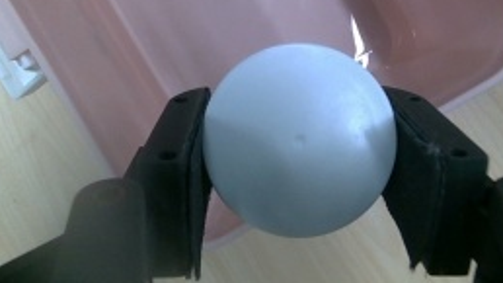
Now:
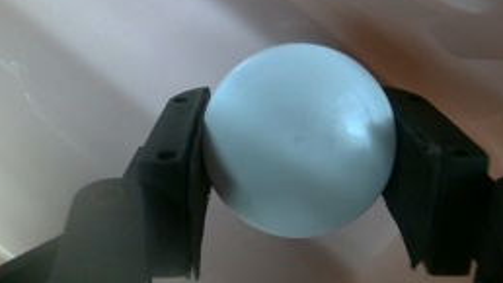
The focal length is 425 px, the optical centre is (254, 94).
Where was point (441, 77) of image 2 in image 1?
[398, 8]
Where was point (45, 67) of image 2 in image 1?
out of view
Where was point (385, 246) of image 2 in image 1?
hidden
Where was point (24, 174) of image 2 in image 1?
out of view
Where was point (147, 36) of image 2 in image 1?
out of view
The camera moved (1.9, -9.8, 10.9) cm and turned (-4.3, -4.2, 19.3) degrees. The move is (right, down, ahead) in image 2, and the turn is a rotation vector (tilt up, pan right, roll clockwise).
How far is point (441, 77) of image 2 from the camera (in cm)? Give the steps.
In image 1: (398, 8)
Lens distortion: small
Without the rotation = (398, 8) rotated by (4.3, 4.2, -19.3) degrees = (393, -78)
Shift in y = -78 - 77 = -155 px
Pixels from centre = -78 - 94 = -172 px
Depth = (focal length * move down - pixels from centre * move ahead) / shift = (425 * (-9.8) - (-172) * 10.9) / (-155) = (-4165 - (-1874.8)) / (-155) = -2290.2 / (-155) = 14.8 cm
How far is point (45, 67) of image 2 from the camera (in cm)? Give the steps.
In image 1: out of view, so can't triangulate
Depth by eye ≈ 15.0 cm
